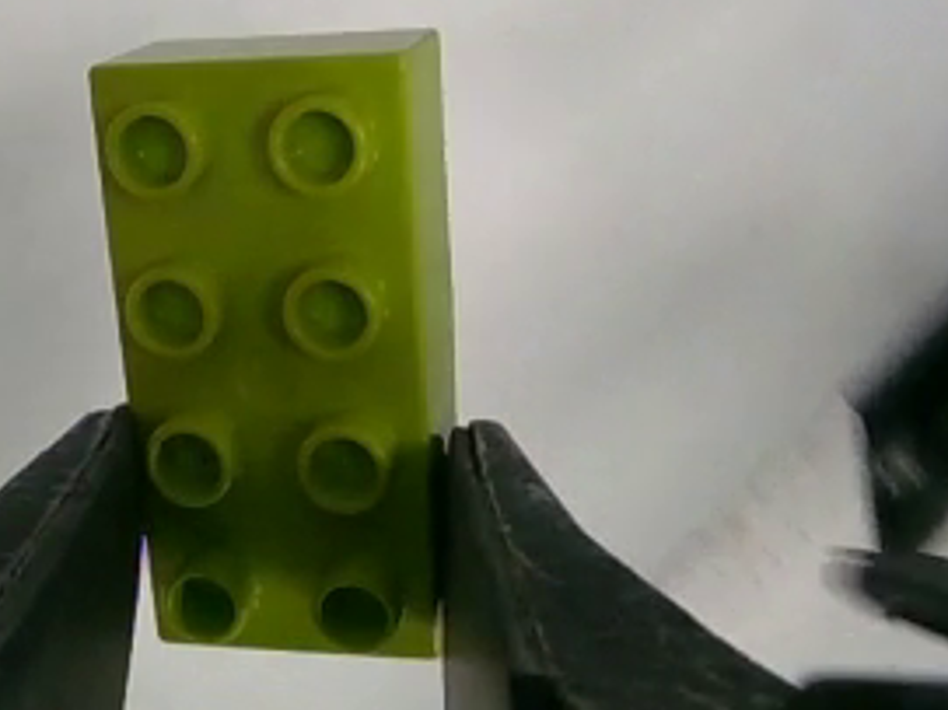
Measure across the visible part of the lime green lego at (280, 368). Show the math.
True size ≈ 6.3 cm
Opposite edges: (263, 46), (296, 650)
Size in the image = √((296 - 263)² + (650 - 46)²) = 605 px
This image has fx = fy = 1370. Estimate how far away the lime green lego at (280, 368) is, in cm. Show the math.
Depth = focal length × true size / size in the image = 1370 × 6.3 / 605 = 14.3 cm
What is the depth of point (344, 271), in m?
0.129
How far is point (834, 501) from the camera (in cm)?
54.8
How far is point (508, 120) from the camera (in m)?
0.383
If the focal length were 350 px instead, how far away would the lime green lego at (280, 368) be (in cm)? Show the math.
Depth = focal length × true size / size in the image = 350 × 6.3 / 605 = 3.6 cm
